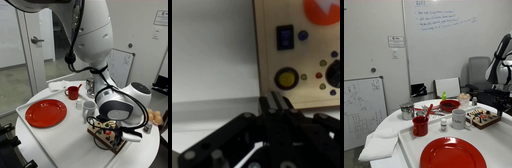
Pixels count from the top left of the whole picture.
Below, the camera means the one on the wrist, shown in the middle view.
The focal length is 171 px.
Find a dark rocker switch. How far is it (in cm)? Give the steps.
Location: (285, 37)
Edges: (284, 25), (285, 49)
Span in pixels = √((285 − 284)² + (49 − 25)²) = 24 px
Real span ≈ 2.1 cm
Distance from the camera = focal length × real span / span in pixels = 171 × 2.1 / 24 = 15.0 cm
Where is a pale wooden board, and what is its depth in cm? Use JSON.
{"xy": [310, 93], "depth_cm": 16.9}
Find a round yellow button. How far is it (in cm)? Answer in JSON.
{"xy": [287, 79], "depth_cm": 16.3}
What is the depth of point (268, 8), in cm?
14.7
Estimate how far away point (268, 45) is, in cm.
15.6
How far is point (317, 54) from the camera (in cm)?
15.8
